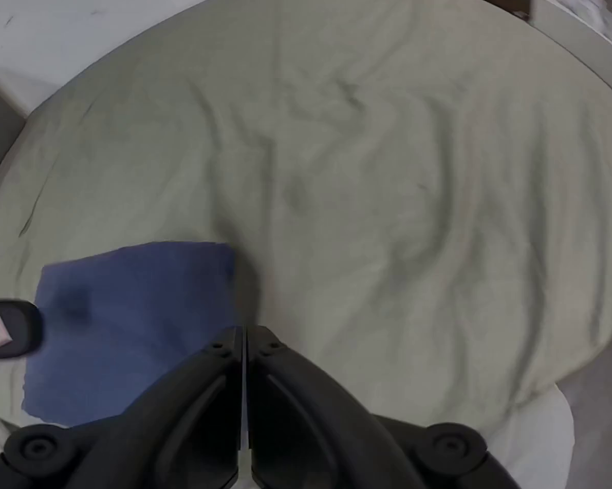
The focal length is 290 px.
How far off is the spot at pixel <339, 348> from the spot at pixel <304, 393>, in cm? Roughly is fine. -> 13 cm
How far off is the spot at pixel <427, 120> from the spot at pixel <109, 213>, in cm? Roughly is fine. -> 38 cm
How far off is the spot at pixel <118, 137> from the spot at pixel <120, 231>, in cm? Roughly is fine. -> 21 cm
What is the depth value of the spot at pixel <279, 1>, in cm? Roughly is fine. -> 52 cm
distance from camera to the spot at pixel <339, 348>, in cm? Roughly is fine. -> 20 cm
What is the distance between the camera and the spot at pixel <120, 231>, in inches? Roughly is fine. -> 11 in
